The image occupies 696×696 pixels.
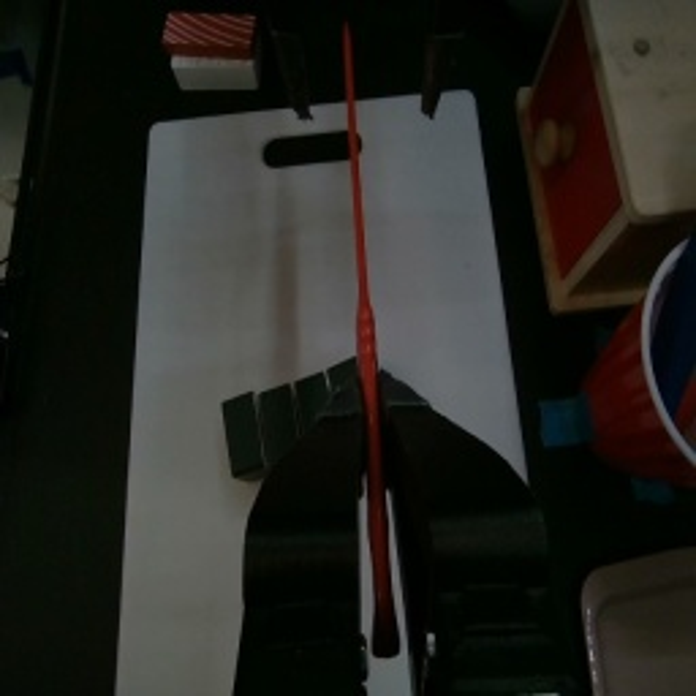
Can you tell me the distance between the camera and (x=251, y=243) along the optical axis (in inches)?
13.13

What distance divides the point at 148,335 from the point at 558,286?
299 millimetres

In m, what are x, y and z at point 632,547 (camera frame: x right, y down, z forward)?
(0.183, 0.097, 0.273)

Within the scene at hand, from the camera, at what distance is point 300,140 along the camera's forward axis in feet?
1.16

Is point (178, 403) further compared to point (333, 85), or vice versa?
point (333, 85)

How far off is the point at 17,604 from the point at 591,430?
387 mm

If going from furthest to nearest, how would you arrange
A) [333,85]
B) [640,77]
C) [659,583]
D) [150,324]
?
[333,85] > [150,324] > [659,583] > [640,77]

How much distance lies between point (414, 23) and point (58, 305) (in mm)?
349

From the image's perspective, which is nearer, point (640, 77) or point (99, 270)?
point (640, 77)

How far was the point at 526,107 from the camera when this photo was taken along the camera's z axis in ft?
1.08

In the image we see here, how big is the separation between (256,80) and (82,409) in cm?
24.3

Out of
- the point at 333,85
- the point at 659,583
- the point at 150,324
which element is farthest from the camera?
the point at 333,85

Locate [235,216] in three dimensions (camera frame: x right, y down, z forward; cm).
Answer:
(-9.2, -7.9, 33.9)

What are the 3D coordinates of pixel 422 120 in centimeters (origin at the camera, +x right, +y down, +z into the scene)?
(6.0, -14.2, 35.3)

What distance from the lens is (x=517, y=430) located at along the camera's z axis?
0.29 meters

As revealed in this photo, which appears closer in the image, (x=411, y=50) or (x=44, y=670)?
(x=44, y=670)

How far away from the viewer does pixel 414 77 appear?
0.36 meters

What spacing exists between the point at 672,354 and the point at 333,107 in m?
0.28

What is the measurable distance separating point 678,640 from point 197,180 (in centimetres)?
41.4

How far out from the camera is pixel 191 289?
327 millimetres

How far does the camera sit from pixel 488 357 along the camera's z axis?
308 mm

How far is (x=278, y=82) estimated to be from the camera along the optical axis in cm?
36.9

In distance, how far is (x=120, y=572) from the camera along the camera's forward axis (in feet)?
0.93
